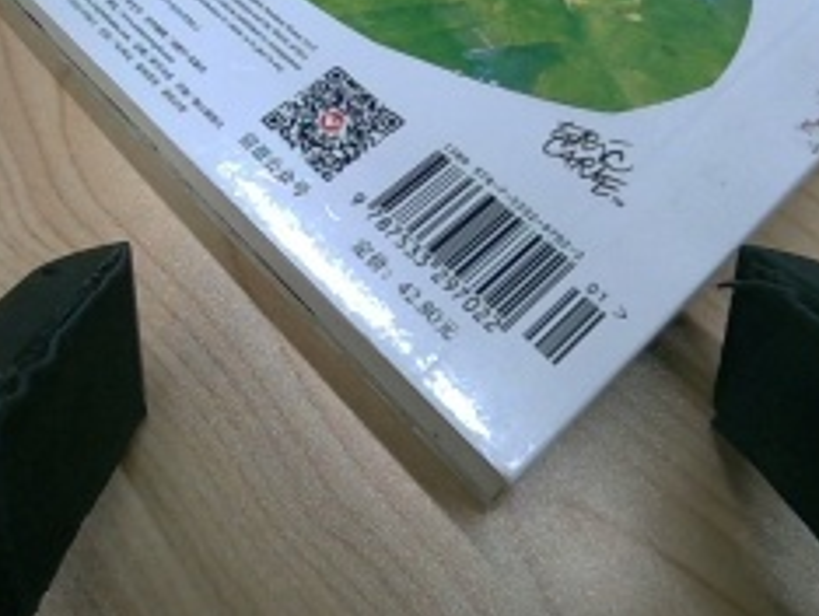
Q1. If someone who confuses left with right were asked to point at the object on the left here, which would they point at, the barcode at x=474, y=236 or the QR code?
A1. the barcode

Q2. As the camera sees it, on which side, right or left, is the book free to be touched without a sideways swipe also catching the QR code?
A2. right

